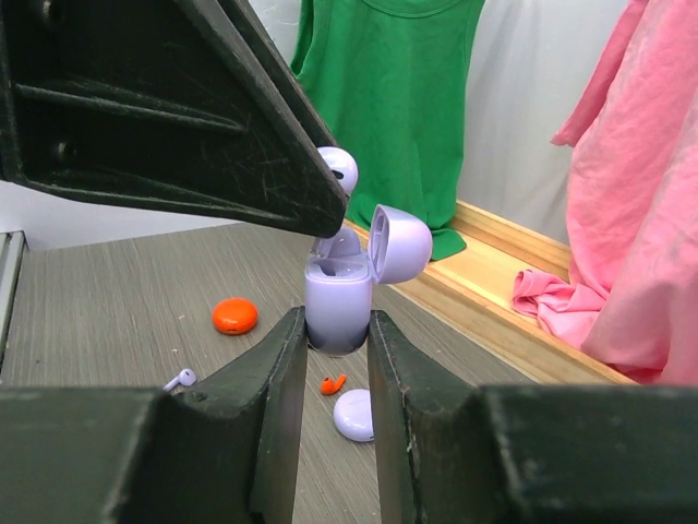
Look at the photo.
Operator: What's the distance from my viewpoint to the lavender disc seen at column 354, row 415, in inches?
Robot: I'd estimate 14.3 in.
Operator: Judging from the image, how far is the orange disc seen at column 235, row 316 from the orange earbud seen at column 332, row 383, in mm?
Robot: Roughly 134 mm in a straight line.
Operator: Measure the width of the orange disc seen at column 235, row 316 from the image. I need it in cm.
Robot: It measures about 4.9 cm.
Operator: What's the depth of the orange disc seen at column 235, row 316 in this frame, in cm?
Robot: That's 46.4 cm.
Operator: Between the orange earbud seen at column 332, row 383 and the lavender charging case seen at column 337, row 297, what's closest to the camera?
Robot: The lavender charging case, I think.
